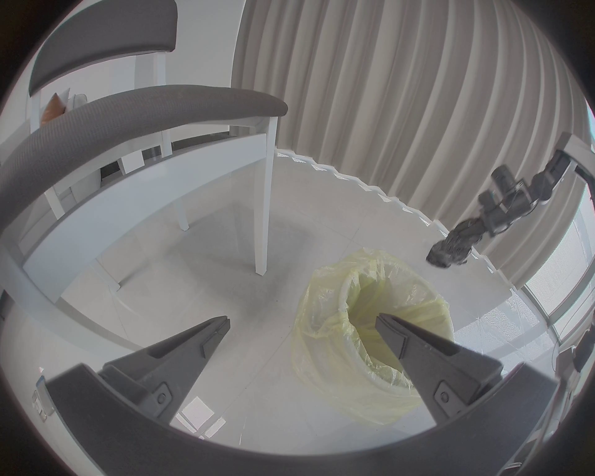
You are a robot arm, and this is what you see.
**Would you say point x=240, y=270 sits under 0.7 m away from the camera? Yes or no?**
Yes.

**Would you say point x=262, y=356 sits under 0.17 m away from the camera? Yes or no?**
No.

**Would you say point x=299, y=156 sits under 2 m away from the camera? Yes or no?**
Yes.

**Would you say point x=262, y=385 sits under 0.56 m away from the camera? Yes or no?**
Yes.

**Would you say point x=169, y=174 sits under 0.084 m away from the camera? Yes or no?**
No.

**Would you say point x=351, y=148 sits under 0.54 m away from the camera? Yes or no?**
No.

